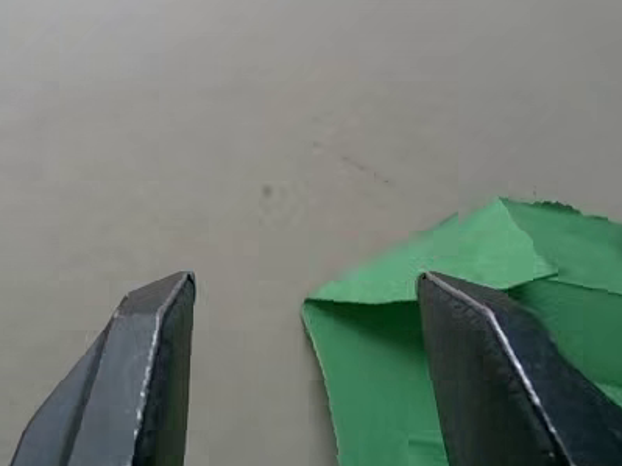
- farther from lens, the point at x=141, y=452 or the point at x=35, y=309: the point at x=35, y=309
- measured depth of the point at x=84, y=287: 156 mm
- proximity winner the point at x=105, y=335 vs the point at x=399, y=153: the point at x=105, y=335
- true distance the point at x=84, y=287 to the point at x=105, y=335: 90 mm
